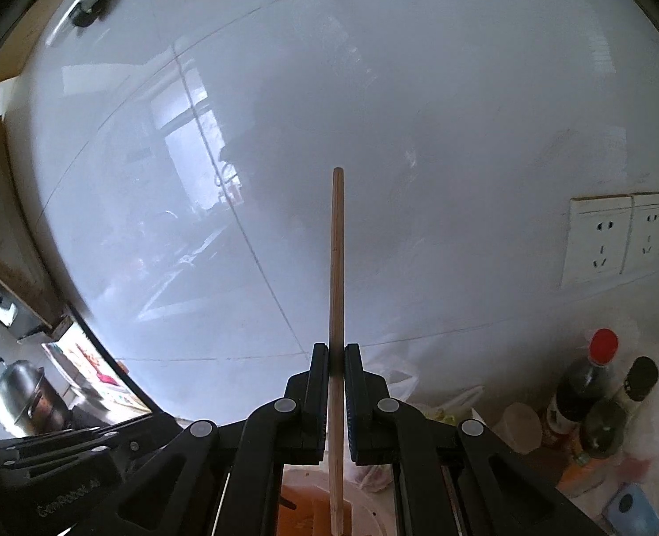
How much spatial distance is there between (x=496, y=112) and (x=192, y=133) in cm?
23.8

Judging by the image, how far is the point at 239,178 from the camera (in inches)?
8.14

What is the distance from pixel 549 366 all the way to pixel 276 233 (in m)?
0.352

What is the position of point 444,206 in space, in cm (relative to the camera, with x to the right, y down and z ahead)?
(8.6, -4.7, 19.0)

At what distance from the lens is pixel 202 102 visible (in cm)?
17.7

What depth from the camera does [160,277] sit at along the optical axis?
0.902 ft

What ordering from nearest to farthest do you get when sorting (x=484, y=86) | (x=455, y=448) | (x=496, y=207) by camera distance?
(x=455, y=448)
(x=484, y=86)
(x=496, y=207)

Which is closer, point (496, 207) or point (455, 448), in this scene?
point (455, 448)

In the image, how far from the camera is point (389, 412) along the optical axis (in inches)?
2.81

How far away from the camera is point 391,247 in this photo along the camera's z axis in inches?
8.46

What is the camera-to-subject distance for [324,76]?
0.521ft

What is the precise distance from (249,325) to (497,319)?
254 millimetres

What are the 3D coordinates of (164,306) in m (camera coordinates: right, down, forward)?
(-0.206, 0.045, 0.297)

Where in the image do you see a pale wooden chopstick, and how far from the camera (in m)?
(337, 268), 0.131 m

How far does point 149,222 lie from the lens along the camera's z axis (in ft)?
0.791

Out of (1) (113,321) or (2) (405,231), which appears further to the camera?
(1) (113,321)

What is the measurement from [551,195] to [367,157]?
15.4cm

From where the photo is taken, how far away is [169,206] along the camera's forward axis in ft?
0.749
